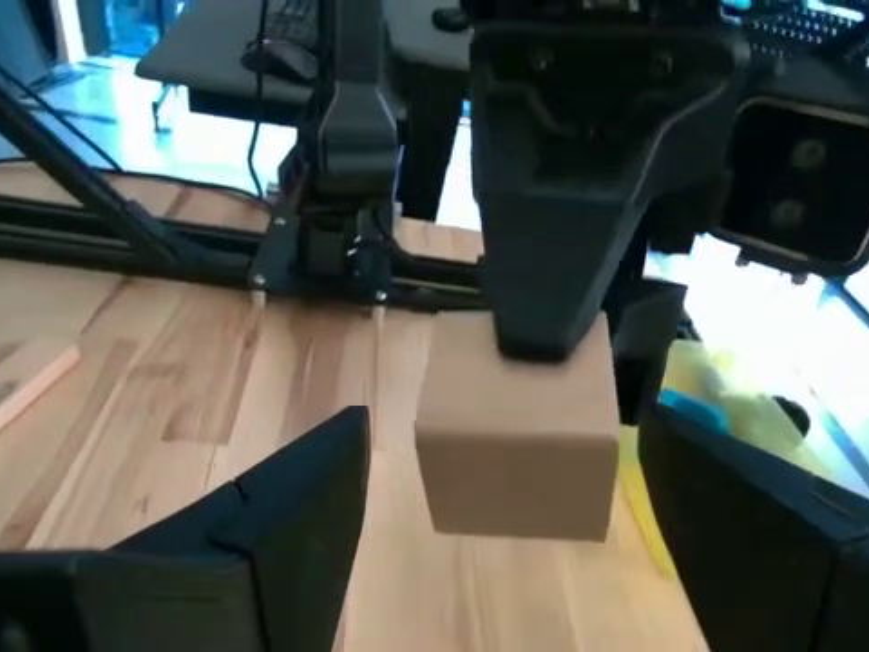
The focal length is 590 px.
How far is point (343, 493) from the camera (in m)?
0.087
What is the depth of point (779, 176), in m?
0.153
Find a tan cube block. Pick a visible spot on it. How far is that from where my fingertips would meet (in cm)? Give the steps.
Where the fingertips would meet: at (513, 426), depth ≈ 10.9 cm
Tan cube block: at (515, 428), depth ≈ 8.9 cm
Forward = object depth - fingertip depth = 8.9 - 10.9 = -2.0 cm
Right of the fingertips ≈ -0.2 cm
Down from the fingertips ≈ -0.3 cm
Straight-line distance = √(forward² + right² + down²) = √((-2.0)² + (-0.2)² + (-0.3)²) = 2.0 cm
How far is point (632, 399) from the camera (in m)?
0.168
